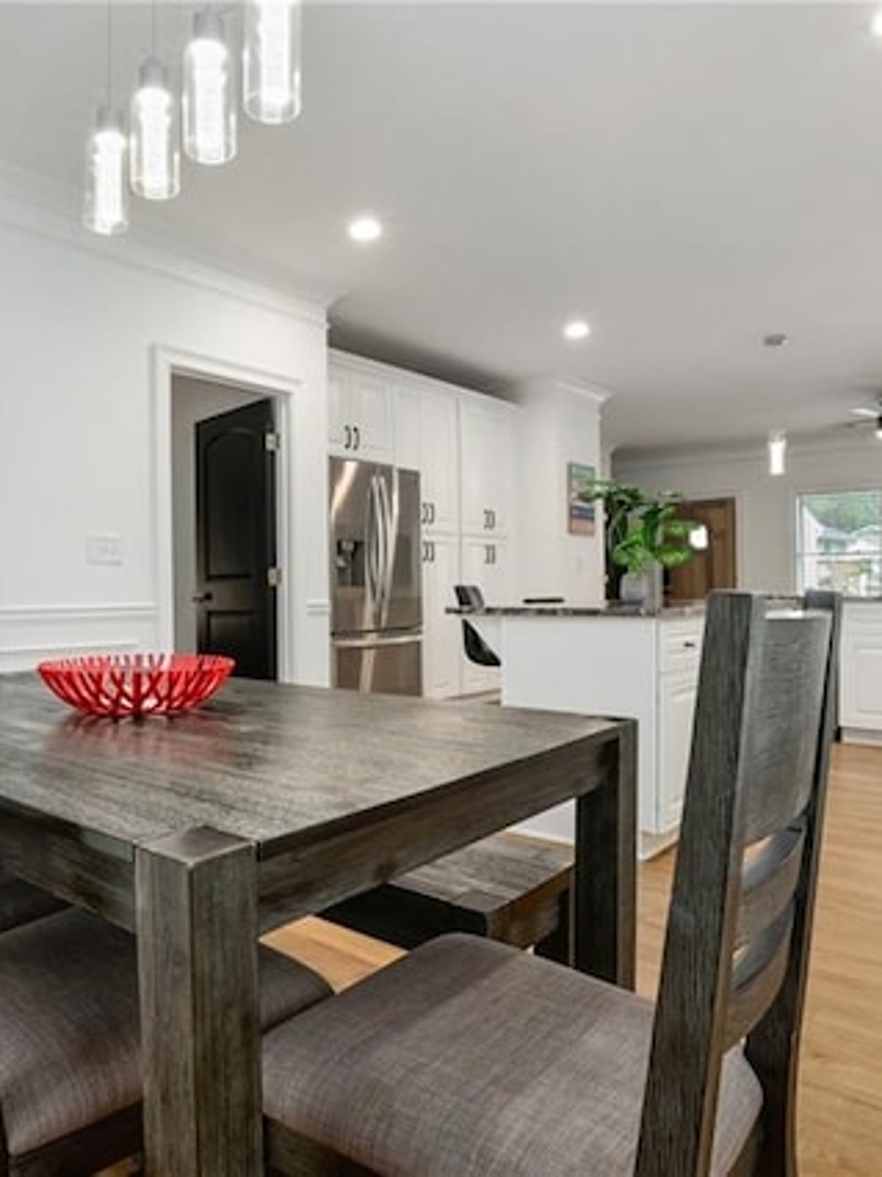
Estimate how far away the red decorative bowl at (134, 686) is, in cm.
136.0
